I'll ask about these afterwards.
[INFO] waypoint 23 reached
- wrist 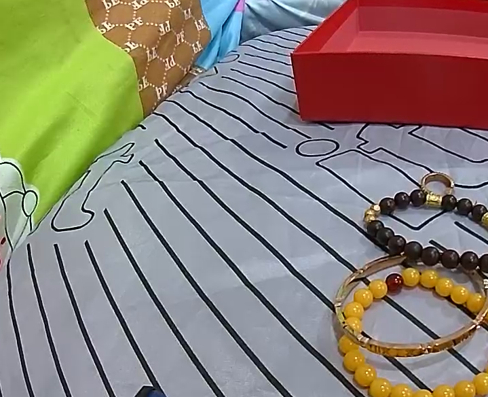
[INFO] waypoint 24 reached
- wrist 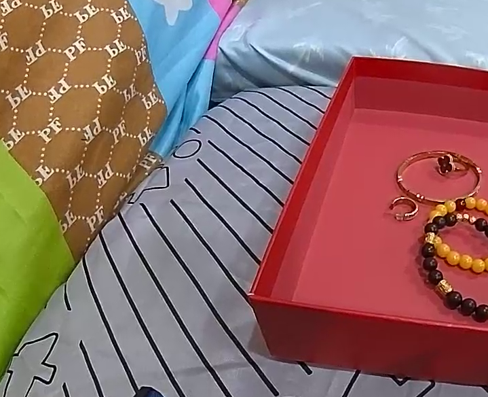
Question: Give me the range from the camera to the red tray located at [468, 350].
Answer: 134 mm

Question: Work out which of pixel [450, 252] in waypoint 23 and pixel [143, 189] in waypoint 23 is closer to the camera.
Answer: pixel [450, 252] in waypoint 23

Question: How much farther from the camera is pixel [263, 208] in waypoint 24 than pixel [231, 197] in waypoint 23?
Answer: 40 mm

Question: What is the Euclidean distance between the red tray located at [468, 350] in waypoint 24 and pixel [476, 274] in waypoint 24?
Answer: 76 mm

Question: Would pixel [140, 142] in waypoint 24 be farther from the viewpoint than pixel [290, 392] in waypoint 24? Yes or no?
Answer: yes

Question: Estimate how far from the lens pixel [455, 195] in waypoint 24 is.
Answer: 247 mm

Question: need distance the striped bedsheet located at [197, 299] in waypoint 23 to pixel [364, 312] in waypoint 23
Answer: 72 mm

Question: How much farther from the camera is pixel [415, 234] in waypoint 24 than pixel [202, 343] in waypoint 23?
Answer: 69 mm

